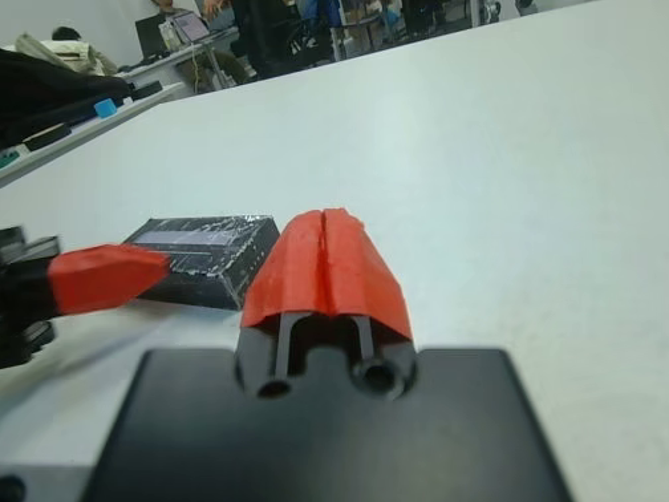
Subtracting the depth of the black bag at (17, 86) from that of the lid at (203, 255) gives -86.9 centimetres.
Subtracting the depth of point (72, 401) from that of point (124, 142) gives 51.8 centimetres.
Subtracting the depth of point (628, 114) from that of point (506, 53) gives 20.2 centimetres.
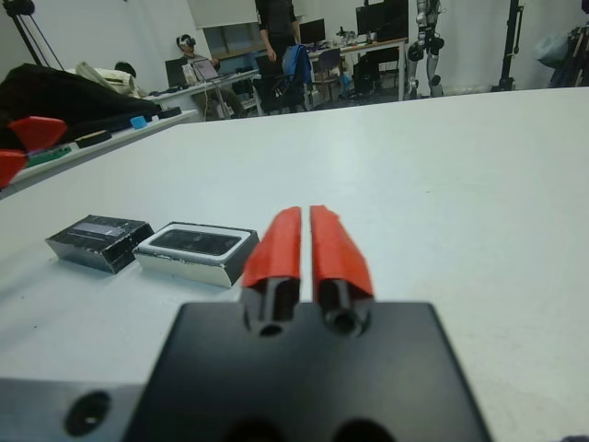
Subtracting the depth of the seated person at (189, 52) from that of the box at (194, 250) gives -275.5 centimetres.
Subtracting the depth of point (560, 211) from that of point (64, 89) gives 82.7 centimetres.
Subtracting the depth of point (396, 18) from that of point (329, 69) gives 55.2 centimetres.
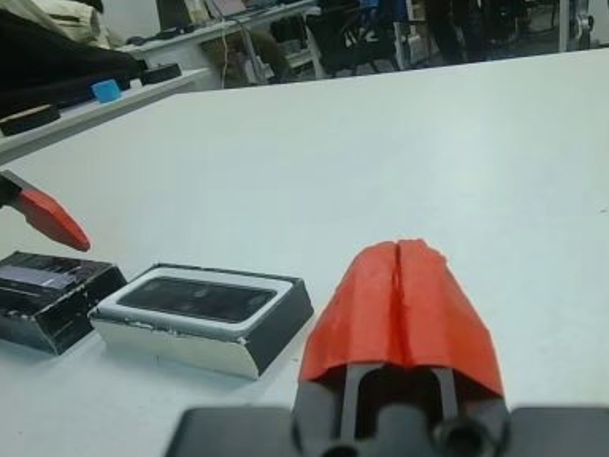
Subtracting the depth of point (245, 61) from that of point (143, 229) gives -321.8 centimetres.
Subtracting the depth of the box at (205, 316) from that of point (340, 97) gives 47.5 centimetres.
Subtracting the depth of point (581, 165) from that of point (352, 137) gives 19.6 centimetres.
